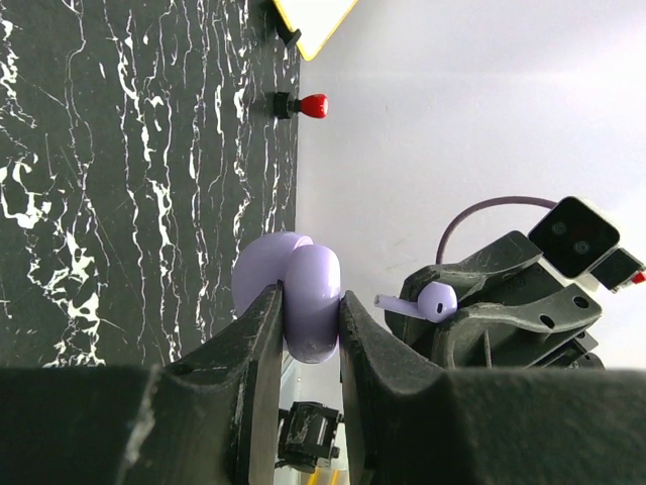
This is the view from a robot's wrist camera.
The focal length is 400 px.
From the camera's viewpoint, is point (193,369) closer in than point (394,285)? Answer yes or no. yes
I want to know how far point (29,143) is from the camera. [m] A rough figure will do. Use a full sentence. The z-distance from the camera to point (29,143) is 0.24 meters.
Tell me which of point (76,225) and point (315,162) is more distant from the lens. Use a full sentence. Of the two, point (76,225) and point (315,162), the farther is point (315,162).
